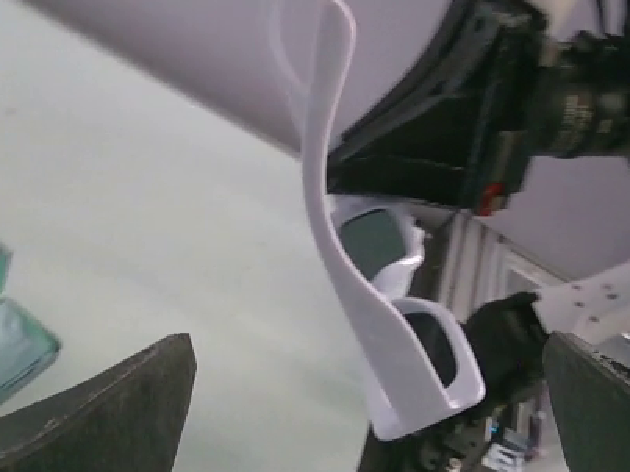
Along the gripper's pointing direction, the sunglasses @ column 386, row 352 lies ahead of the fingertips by 2.8 centimeters.
